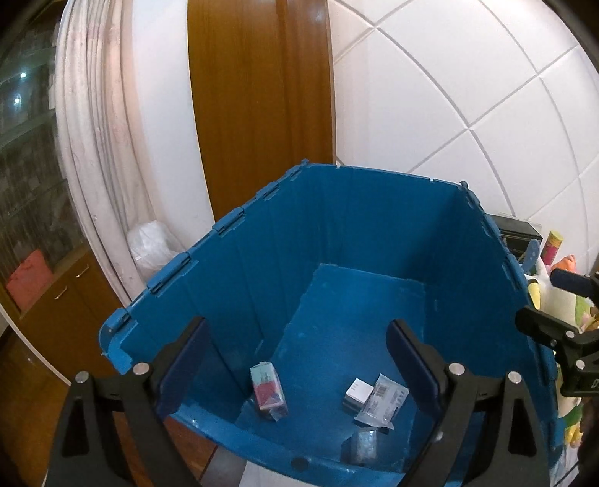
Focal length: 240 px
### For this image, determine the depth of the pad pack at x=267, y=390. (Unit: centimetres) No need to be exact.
32 centimetres

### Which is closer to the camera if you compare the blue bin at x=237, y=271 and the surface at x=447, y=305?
The blue bin at x=237, y=271

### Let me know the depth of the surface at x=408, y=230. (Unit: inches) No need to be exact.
22 inches

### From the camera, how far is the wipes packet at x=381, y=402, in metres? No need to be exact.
0.33 metres

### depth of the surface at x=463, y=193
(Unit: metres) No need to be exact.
0.41 metres

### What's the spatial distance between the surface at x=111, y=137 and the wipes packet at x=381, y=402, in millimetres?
1404 millimetres

